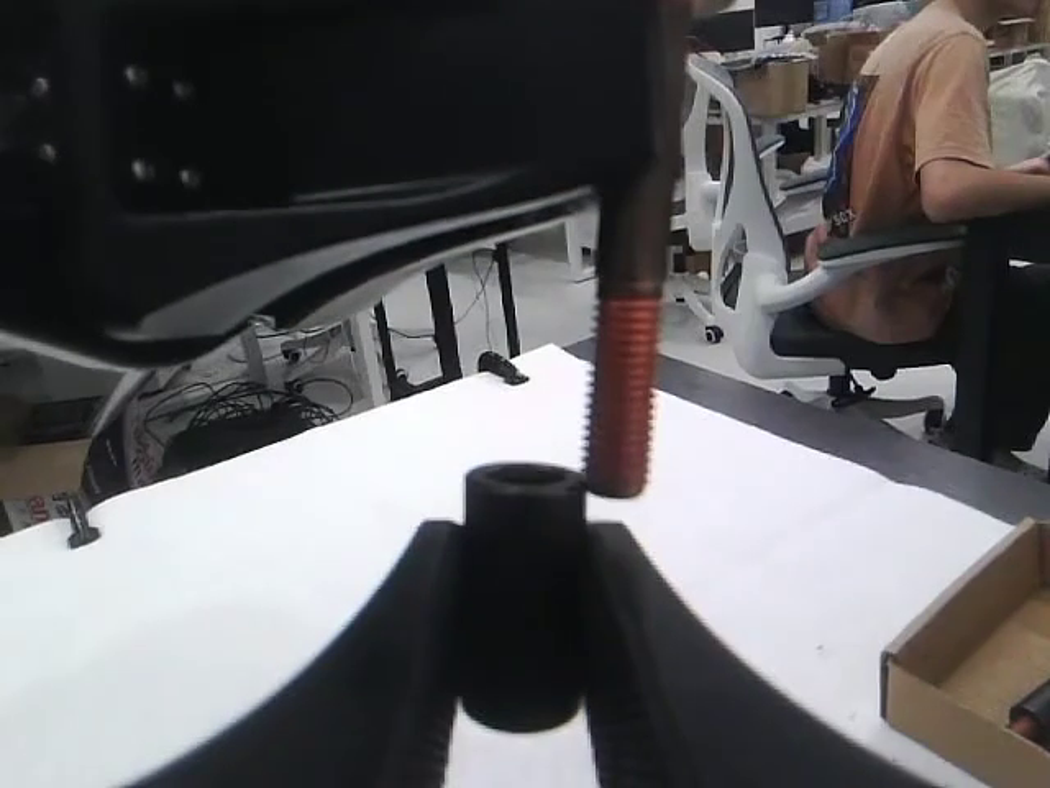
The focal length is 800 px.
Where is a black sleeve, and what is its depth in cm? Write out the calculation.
Position in the image: (525, 613)
Opposite edges: (520, 463), (520, 733)
Span in pixels = 733 - 463 = 270 px
Actual span ~ 3.6 cm
Depth = focal length * actual span / span in pixels = 800 * 3.6 / 270 = 10.7 cm
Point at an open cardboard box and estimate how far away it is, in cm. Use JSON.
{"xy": [983, 655], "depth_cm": 41.3}
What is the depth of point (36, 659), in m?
0.496
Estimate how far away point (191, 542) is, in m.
0.603
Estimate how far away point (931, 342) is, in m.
1.623
